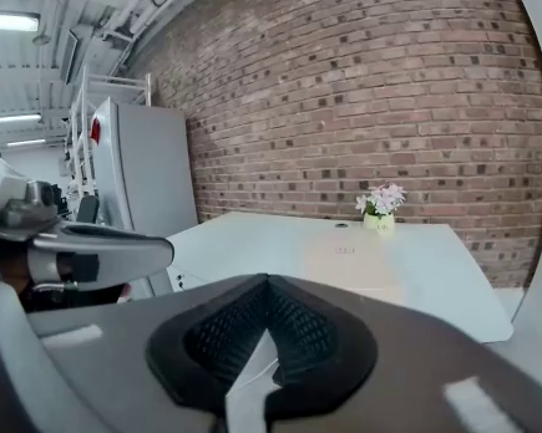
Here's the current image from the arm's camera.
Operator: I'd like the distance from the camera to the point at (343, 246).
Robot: About 53.0 cm.
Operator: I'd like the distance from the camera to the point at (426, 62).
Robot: About 48.2 cm.
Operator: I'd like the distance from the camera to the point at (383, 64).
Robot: About 57.3 cm.
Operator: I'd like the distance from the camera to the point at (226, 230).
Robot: About 92.5 cm.
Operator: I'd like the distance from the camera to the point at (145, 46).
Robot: About 131.4 cm.
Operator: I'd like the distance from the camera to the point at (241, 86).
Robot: About 93.9 cm.
